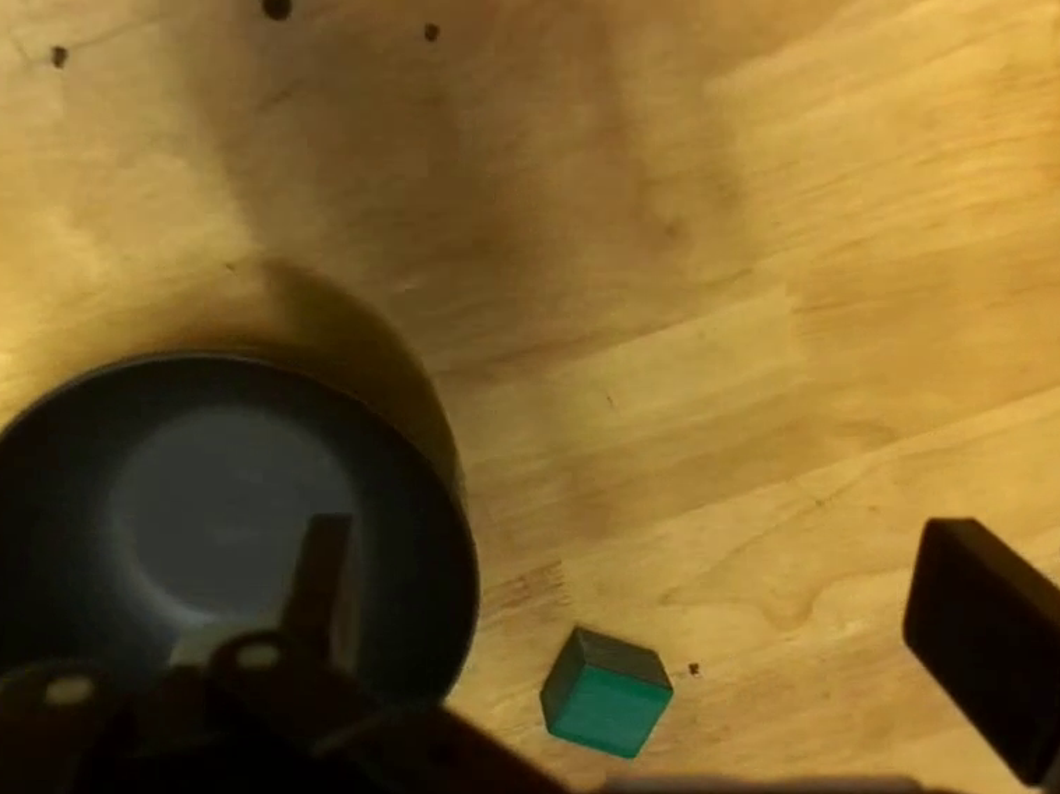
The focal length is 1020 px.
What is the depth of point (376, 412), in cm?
32.6
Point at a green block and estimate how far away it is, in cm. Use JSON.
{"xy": [608, 691], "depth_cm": 39.9}
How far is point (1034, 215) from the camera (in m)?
0.353
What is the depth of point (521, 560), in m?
0.397
